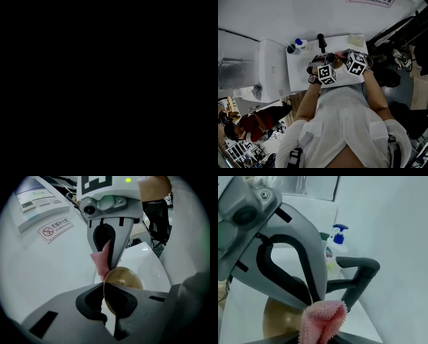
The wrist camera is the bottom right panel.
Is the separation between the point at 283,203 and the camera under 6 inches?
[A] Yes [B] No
[A]

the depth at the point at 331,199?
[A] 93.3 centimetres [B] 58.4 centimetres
[B]

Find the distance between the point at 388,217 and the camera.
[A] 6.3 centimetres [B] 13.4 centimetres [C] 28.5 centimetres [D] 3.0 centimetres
[C]

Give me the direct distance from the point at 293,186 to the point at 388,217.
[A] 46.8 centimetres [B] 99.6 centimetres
[A]

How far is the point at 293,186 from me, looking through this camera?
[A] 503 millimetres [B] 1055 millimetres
[A]

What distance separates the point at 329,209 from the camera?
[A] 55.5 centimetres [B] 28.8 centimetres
[A]

